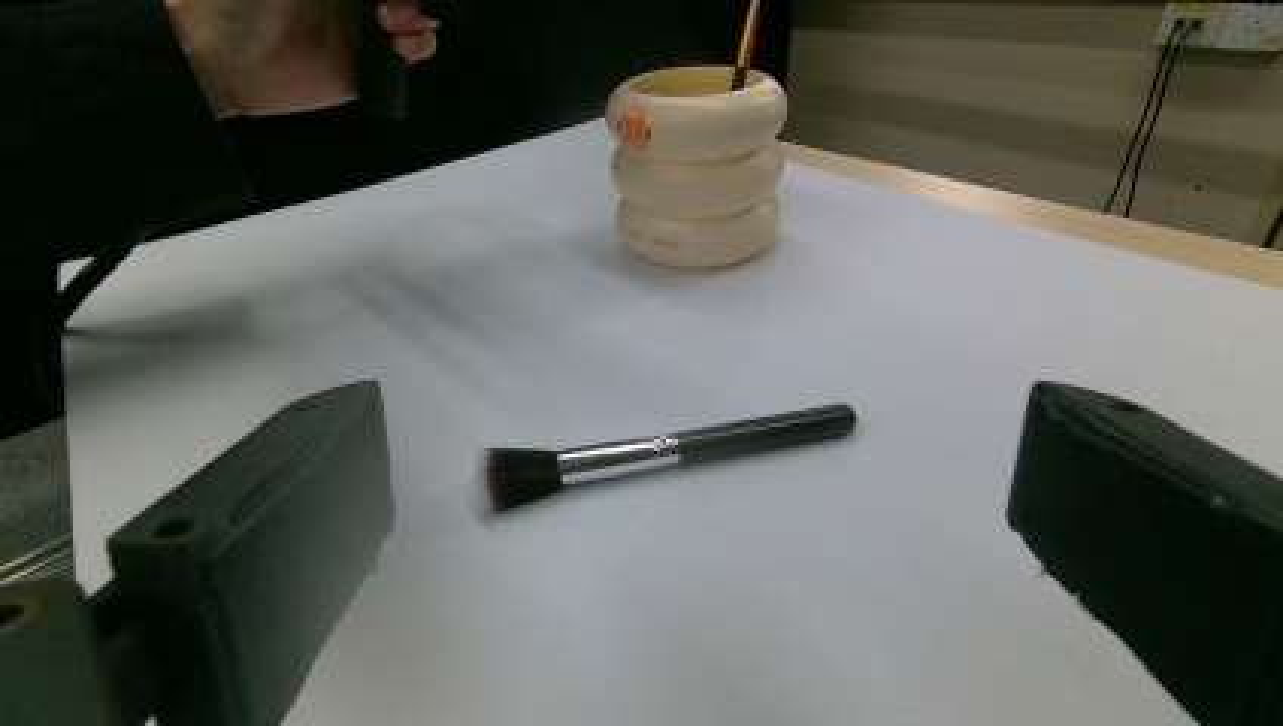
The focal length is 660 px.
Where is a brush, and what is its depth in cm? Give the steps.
Location: (667, 452)
Edges: (486, 482), (849, 435)
Size in the image = √((849 − 486)² + (482 − 435)²) = 366 px
True size ≈ 14.2 cm
Depth = focal length × true size / size in the image = 660 × 14.2 / 366 = 25.6 cm
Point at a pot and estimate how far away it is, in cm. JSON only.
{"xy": [697, 167], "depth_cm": 35.1}
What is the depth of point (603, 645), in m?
0.195
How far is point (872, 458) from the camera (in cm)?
25.0
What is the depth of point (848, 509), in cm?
23.1
